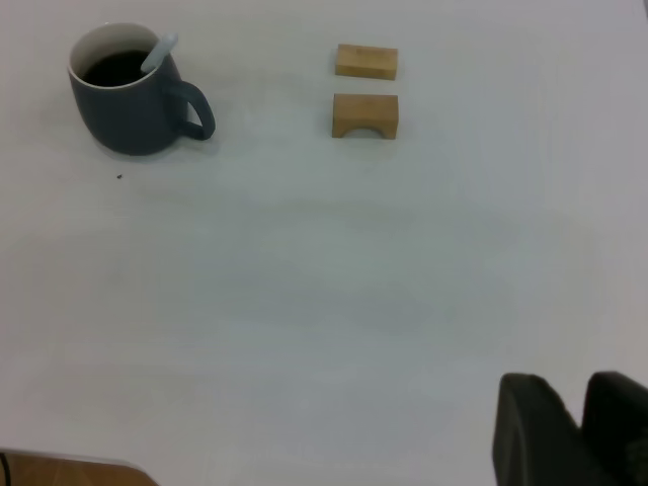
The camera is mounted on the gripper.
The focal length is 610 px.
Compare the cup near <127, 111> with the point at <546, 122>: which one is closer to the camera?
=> The cup near <127, 111>.
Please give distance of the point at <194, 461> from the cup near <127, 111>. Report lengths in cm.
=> 28.6cm.
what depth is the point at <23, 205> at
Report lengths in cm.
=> 54.5cm.
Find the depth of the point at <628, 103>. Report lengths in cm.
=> 61.6cm.
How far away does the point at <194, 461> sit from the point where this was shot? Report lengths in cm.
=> 44.3cm.
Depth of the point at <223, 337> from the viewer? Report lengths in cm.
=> 48.9cm.
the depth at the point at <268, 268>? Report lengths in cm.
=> 51.9cm.
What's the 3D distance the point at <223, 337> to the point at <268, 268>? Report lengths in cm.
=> 7.0cm.
